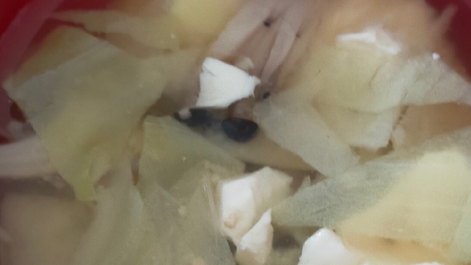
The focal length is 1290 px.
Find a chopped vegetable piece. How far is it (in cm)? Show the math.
Position in the image: (86, 104)
Edge pixels: (77, 195), (91, 36)
Size in the image = sqrt((91 - 77)^2 + (195 - 36)^2) = 160 px
True size: about 2.5 cm
Depth = focal length * true size / size in the image = 1290 * 2.5 / 160 = 20.2 cm
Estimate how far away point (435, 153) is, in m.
0.198
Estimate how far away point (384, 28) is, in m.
0.213
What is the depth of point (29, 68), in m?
0.212
